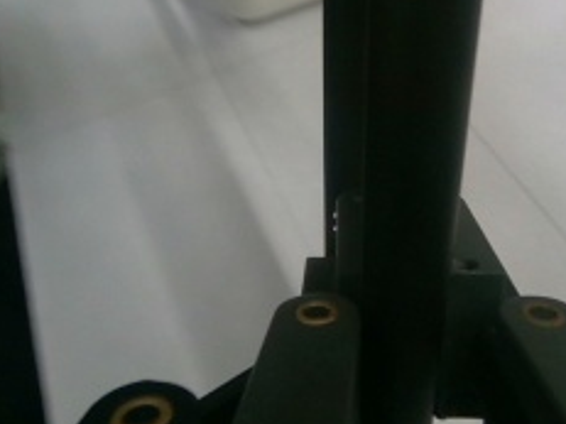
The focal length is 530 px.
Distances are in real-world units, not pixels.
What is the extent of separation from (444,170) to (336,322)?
0.084ft

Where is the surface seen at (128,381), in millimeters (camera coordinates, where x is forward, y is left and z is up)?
(202, 55, -61)

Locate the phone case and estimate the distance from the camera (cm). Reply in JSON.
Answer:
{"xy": [405, 82], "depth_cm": 5.9}

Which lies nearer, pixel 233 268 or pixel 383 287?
pixel 383 287

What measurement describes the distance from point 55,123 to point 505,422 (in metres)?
0.267

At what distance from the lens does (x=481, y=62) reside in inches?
10.16

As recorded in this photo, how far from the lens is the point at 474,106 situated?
0.243m

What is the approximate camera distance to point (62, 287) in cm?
22.9

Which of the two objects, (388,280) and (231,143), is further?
(231,143)

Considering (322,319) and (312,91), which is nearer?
(322,319)

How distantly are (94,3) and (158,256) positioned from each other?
188mm

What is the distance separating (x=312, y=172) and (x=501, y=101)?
0.097 metres

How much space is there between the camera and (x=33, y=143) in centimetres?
27.6

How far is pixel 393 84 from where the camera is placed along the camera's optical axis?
59 millimetres

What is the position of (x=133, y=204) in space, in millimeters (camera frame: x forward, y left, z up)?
(246, 65, 3)

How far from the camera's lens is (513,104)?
0.239 metres

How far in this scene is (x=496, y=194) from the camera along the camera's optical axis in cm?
21.5

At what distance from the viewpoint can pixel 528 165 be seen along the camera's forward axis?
0.722 feet
